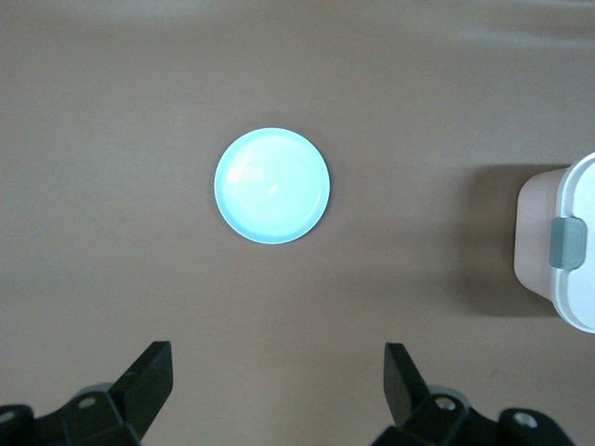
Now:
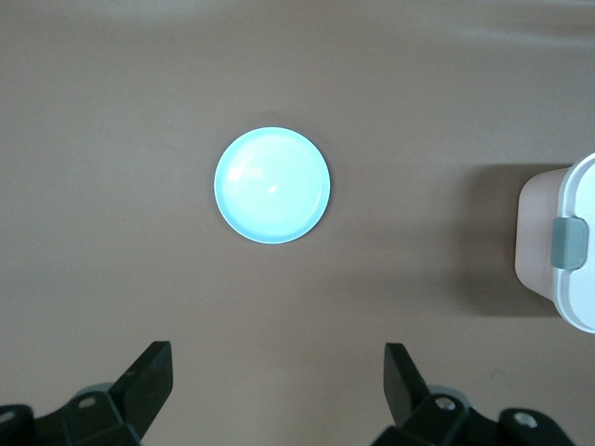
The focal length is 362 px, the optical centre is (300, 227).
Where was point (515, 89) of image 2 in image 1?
[514, 90]
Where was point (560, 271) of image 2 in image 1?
[558, 271]
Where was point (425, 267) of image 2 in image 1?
[424, 267]
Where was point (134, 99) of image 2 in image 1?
[134, 100]
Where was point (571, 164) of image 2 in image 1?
[569, 165]
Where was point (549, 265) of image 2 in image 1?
[548, 265]
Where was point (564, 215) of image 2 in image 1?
[563, 215]
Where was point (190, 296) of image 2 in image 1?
[189, 297]
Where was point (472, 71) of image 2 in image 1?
[471, 72]
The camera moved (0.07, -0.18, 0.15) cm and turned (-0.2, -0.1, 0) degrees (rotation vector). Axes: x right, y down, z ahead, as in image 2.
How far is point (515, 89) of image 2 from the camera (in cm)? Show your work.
Same point in image 1: (514, 90)
Lens distortion: small
With the camera's turn undone = (514, 90) rotated by (0.2, 0.1, 0) degrees = (515, 88)
Parallax in y = 88 - 89 = -1 px, too small to triangulate
Estimated depth ~ 57.8 cm
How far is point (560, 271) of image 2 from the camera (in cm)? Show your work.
Same point in image 1: (558, 271)
Lens distortion: small
With the camera's turn undone = (558, 271) rotated by (0.2, 0.1, 0) degrees = (559, 270)
Parallax in x = 559 - 560 = -1 px, too small to triangulate
Estimated depth ~ 45.6 cm
